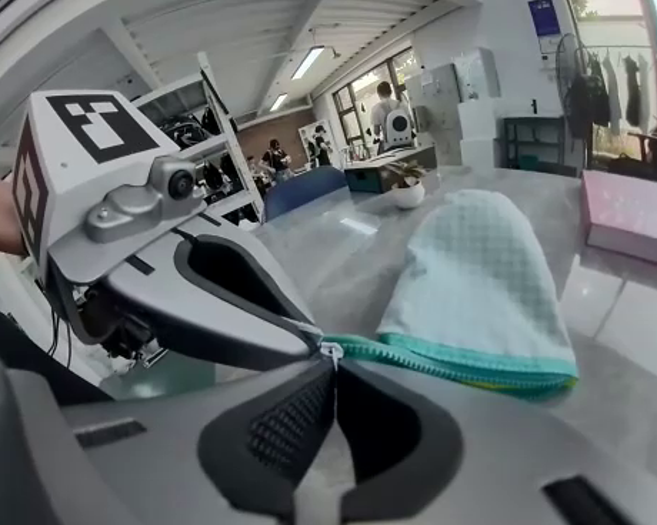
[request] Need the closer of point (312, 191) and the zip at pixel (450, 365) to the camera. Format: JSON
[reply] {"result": "zip at pixel (450, 365)"}
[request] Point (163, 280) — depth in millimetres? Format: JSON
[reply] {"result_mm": 85}
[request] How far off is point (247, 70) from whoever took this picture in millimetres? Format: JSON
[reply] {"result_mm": 2661}
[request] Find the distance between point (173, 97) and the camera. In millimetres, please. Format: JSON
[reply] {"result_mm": 1009}
